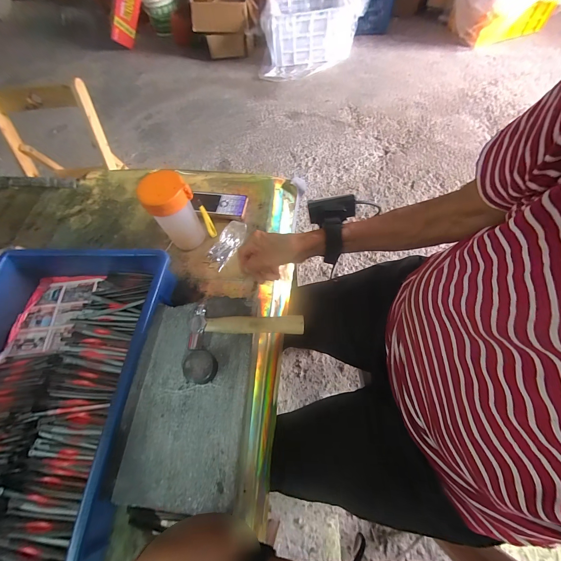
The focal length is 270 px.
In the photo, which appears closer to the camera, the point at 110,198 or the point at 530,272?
the point at 530,272

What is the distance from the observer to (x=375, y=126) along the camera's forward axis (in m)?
1.442

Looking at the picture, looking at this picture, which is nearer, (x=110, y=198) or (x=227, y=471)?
(x=227, y=471)

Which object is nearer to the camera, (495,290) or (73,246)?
(495,290)

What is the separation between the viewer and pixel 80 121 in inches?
60.50

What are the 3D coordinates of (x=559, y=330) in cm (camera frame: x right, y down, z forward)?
(16.7, 3.0, 16.0)

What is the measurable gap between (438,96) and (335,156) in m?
0.731

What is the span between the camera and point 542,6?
1510 mm

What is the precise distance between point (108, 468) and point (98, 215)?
46.4cm

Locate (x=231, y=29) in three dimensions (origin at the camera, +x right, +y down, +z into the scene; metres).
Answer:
(-0.328, -1.668, 1.773)

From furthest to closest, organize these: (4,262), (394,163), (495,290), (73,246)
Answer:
(394,163)
(73,246)
(4,262)
(495,290)

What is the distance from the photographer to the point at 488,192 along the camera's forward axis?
0.267 metres

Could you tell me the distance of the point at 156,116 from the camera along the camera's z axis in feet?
5.307

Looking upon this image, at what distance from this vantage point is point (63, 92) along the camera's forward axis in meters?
0.829

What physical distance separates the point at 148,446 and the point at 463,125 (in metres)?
1.810

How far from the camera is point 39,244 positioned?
52.4 centimetres

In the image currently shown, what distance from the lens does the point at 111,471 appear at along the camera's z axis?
298mm

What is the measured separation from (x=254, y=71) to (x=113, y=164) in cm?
135.6

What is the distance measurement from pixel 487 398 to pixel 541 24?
2538 millimetres

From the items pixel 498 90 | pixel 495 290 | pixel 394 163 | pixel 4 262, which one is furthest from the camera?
pixel 498 90

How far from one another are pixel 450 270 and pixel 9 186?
2.873ft

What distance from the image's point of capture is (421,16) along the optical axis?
197.6cm

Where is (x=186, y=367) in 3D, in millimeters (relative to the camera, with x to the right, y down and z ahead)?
(-114, 106, 324)
